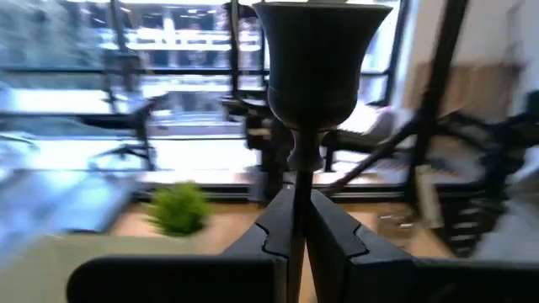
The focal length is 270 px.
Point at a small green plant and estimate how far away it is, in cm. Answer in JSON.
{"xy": [178, 207], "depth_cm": 47.0}
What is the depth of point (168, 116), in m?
3.494
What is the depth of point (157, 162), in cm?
294.6
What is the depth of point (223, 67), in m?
3.333
